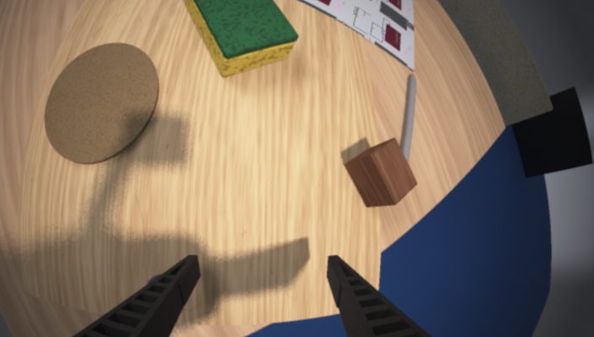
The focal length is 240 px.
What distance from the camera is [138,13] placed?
14.4 centimetres

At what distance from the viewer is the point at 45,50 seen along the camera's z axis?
107mm

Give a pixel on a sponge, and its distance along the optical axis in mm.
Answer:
(239,21), 140 mm

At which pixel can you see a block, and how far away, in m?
(382, 174), 0.151 m

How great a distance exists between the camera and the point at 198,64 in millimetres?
156

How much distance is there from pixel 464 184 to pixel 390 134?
1.62 metres

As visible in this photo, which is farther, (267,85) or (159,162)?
(267,85)

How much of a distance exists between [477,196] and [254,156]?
191.9cm

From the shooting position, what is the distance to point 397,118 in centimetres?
21.5

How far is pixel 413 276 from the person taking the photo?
1110mm

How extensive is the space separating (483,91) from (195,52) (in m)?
0.43

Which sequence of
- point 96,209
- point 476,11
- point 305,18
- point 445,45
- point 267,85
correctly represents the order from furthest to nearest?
point 476,11
point 445,45
point 305,18
point 267,85
point 96,209

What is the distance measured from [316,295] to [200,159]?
0.405 feet

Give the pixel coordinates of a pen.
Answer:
(409, 117)

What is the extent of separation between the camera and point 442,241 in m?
1.23

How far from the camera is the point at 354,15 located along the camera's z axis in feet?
0.74

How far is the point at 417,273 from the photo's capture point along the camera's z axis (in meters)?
1.12

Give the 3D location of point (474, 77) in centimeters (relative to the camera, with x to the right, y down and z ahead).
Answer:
(30.3, -15.4, 31.5)

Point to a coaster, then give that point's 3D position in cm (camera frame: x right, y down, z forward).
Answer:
(101, 102), at (-13.1, -4.6, 12.2)

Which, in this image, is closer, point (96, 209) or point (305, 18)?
point (96, 209)

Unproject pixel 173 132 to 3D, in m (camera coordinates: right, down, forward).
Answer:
(-0.080, -0.024, 0.142)
